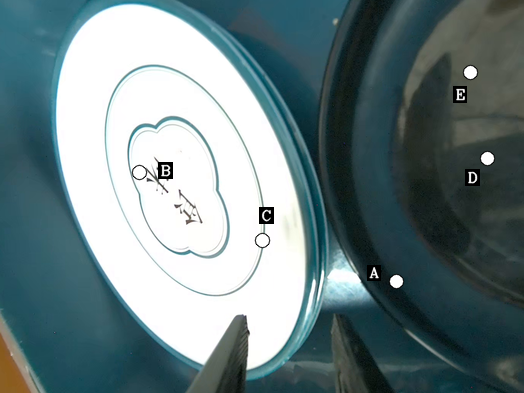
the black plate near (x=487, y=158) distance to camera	7.0cm
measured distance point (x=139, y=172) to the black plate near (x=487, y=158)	16.7cm
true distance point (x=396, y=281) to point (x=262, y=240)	5.8cm
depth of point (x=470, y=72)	6.5cm
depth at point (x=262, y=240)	12.0cm
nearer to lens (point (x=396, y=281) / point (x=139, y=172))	Point (x=396, y=281)
